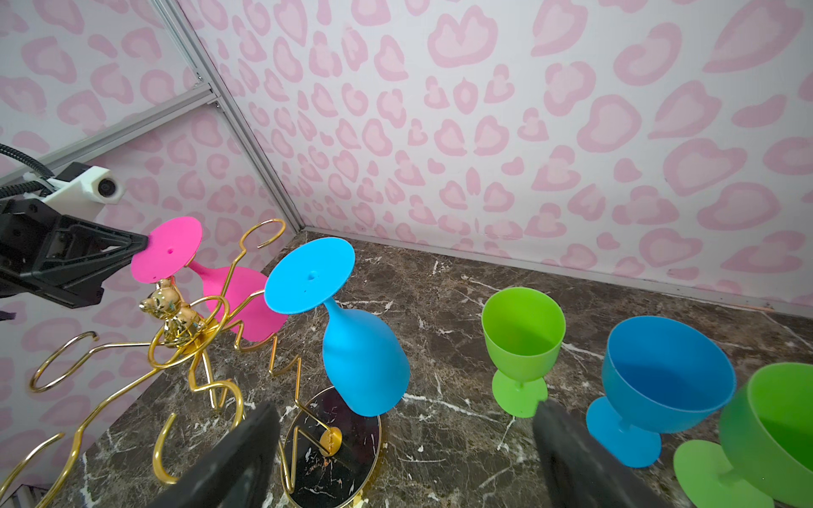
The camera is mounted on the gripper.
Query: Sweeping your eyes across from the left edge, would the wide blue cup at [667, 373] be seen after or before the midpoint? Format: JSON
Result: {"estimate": "after"}
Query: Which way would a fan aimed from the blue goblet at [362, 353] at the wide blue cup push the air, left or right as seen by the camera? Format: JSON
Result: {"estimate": "right"}
